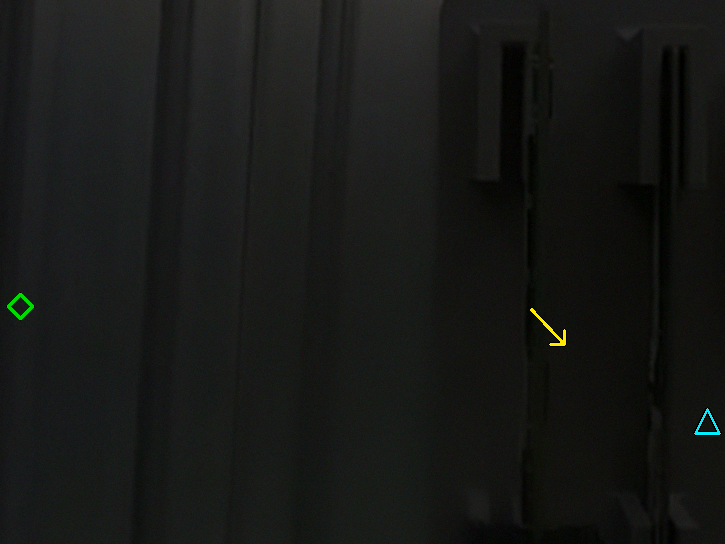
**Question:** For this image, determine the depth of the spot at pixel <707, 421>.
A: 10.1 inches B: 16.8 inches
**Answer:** A

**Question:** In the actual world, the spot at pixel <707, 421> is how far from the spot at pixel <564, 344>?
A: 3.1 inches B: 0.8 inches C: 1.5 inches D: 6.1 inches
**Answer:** C

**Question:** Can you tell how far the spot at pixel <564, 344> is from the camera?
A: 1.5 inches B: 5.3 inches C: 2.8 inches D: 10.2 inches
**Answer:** D

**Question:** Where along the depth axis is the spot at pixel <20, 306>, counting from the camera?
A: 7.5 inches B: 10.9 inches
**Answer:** B

